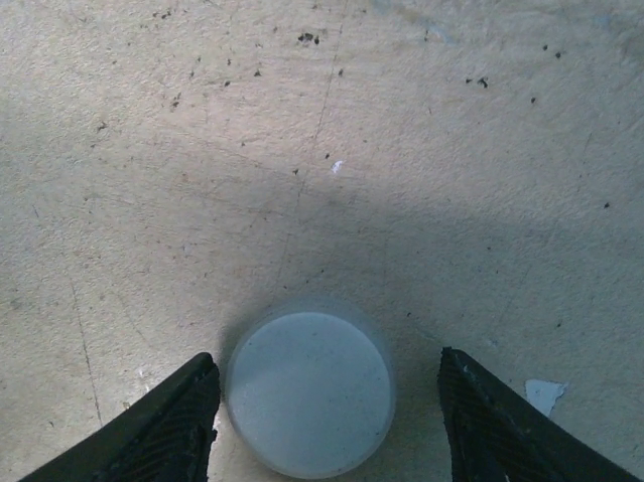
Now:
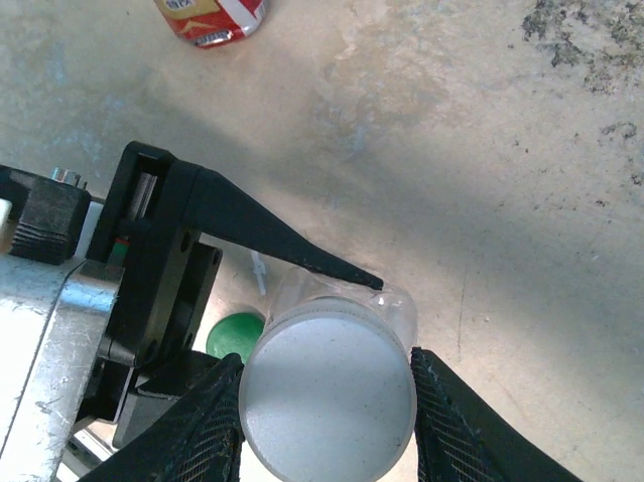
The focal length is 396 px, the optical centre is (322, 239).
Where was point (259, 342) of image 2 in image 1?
moved
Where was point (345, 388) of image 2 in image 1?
moved
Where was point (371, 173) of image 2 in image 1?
out of view
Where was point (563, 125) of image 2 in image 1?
out of view
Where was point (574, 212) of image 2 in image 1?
[260, 81]
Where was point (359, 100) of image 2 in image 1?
out of view
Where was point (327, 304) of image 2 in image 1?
moved
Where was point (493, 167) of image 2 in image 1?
[57, 49]
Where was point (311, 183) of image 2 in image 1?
out of view
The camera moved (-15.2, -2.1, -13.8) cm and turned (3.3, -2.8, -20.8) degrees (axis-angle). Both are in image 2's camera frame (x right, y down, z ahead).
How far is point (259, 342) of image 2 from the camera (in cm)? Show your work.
Match in image 1: it moved, so can't triangulate
Depth ≈ 9.0 cm
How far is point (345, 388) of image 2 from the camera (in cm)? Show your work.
Match in image 1: it moved, so can't triangulate
Depth ≈ 8.6 cm
